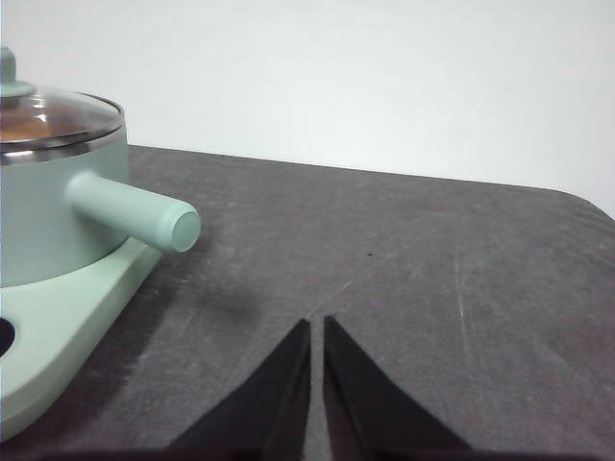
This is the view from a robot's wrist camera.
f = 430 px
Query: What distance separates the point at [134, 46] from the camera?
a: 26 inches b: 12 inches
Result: a
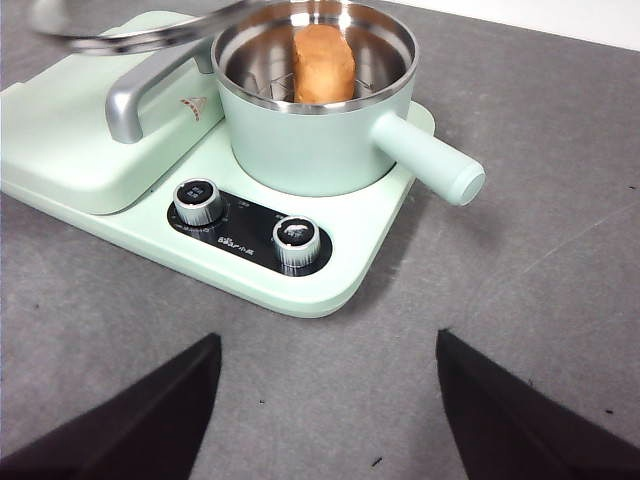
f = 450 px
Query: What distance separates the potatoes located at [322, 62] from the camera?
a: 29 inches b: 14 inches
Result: b
